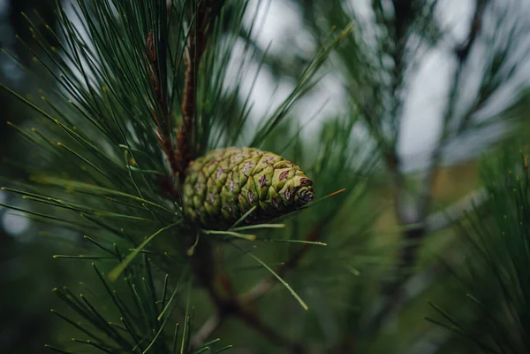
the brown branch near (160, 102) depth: 35cm
